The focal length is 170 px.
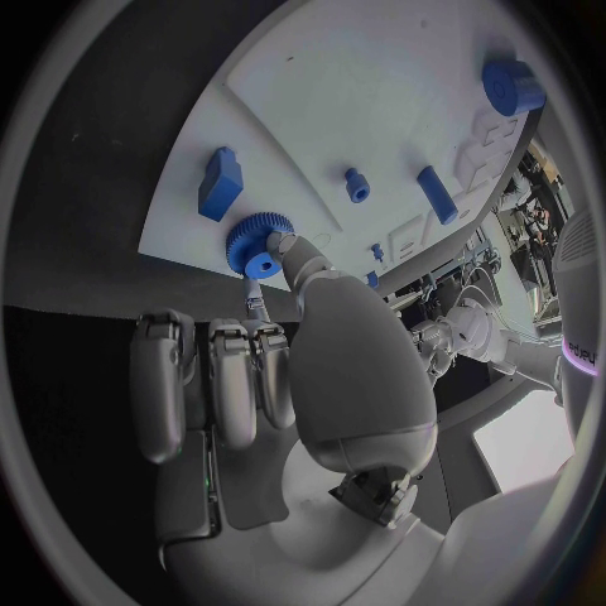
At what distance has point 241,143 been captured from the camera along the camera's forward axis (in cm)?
6.9

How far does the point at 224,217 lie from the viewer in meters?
0.105

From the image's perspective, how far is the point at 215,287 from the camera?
183 mm

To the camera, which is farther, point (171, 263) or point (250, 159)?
point (171, 263)

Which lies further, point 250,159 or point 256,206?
point 256,206

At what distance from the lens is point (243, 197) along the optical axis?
9.7 cm

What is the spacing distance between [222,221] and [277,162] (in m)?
0.050

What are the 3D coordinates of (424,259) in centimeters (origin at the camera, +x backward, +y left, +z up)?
(-38.9, -35.1, 9.6)

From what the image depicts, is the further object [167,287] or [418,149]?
[167,287]

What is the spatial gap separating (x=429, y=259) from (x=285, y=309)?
1.437 feet

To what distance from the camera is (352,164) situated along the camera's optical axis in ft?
0.276

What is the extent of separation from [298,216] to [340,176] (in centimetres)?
4.7

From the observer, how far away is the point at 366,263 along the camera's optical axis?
0.263 m

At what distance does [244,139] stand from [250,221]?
0.158 feet

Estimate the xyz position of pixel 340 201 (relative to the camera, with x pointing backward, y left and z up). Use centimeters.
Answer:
(-10.9, -2.9, 5.7)

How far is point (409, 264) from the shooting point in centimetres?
37.8

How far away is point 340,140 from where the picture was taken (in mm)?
70

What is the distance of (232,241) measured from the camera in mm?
114

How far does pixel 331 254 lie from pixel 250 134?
150 millimetres

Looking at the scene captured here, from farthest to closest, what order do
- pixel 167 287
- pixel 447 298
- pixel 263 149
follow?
pixel 447 298 > pixel 167 287 > pixel 263 149

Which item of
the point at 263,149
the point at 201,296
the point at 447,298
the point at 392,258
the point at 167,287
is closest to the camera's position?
the point at 263,149

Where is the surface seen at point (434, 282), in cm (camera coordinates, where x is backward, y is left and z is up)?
(-112.1, -111.6, 13.3)

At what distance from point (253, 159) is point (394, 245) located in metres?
0.214
